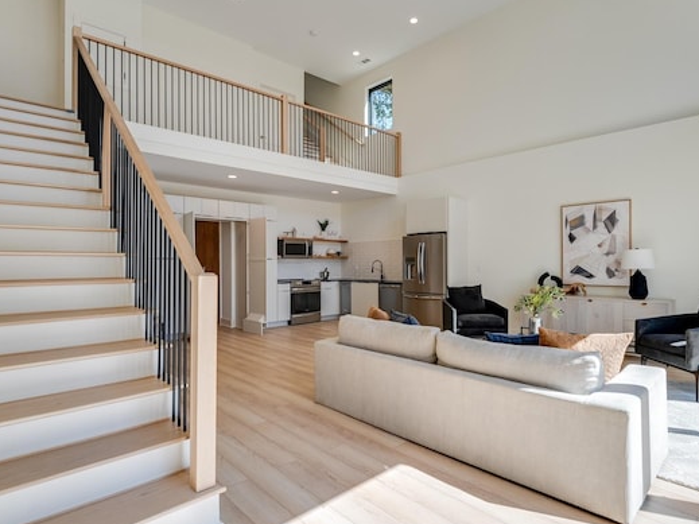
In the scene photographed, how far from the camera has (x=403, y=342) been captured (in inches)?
113

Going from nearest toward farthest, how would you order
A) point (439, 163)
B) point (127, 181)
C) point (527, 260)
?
point (127, 181) → point (527, 260) → point (439, 163)

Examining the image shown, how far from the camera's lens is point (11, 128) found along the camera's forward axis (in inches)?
150

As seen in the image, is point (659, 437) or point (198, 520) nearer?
point (198, 520)

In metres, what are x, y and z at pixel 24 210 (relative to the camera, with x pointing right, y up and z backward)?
(-2.33, 0.37, -2.89)

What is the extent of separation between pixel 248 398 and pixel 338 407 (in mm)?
905

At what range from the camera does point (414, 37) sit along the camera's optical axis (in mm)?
7573

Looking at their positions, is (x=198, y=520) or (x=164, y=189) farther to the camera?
(x=164, y=189)

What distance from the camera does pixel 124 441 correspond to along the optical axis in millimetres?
1879

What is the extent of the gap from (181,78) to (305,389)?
19.9 ft

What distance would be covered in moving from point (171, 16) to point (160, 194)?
671 cm

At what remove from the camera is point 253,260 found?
24.4 ft

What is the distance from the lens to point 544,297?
4091 millimetres

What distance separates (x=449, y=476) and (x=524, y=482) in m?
0.40

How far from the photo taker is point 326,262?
30.4 ft

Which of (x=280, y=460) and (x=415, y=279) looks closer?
(x=280, y=460)

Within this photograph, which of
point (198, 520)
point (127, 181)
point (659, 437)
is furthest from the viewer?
point (127, 181)

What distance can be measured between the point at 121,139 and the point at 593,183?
18.4 feet

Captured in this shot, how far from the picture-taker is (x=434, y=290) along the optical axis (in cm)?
668

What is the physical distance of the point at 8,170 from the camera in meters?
3.21

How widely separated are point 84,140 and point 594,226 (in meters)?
6.23

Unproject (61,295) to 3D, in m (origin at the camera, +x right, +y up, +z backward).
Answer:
(-1.82, -0.21, -2.53)

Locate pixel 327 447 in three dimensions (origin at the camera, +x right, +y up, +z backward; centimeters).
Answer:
(-14, -124, -263)
